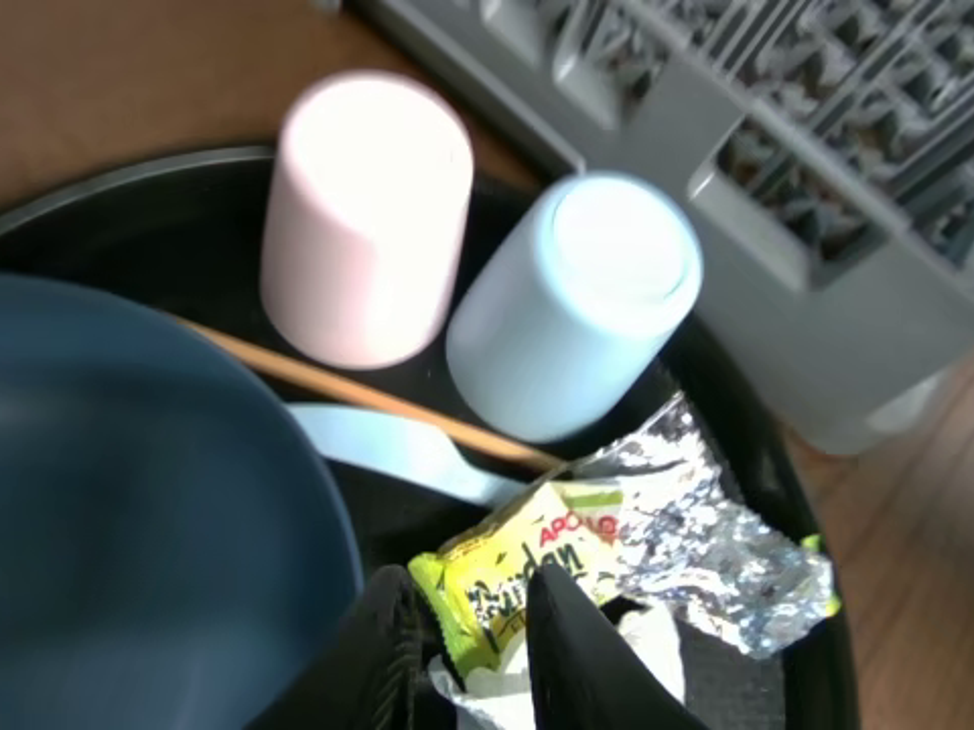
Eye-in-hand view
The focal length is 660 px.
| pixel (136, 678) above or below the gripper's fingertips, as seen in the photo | below |
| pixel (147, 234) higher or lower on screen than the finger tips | higher |
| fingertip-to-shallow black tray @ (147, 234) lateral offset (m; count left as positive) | 0.13 |
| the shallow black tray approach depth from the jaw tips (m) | 0.18 |
